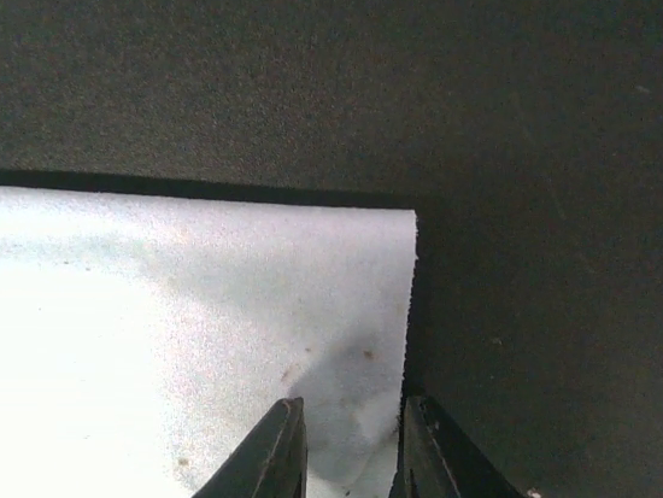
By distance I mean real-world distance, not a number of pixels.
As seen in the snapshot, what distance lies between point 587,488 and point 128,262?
10.4cm

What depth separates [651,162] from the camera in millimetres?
86

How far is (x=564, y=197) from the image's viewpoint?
0.088 m

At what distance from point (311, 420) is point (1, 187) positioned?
77mm

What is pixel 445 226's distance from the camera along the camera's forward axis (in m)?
0.090

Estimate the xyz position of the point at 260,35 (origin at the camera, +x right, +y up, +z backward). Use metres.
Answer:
(-0.013, 0.039, -0.087)

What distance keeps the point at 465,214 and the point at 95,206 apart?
0.071m

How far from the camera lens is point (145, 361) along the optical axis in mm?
95

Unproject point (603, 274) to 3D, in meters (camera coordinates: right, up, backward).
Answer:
(0.052, -0.005, -0.089)

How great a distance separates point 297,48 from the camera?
87 mm

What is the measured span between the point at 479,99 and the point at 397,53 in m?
0.017

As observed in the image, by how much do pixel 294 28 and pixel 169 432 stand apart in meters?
0.083

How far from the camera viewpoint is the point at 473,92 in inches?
3.39

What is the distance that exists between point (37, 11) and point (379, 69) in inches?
2.55

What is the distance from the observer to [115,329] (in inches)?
3.70

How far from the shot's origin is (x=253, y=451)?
0.069m

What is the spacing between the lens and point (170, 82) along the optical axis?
0.090 meters

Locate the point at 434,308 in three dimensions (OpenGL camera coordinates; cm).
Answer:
(2.0, -1.2, -9.2)
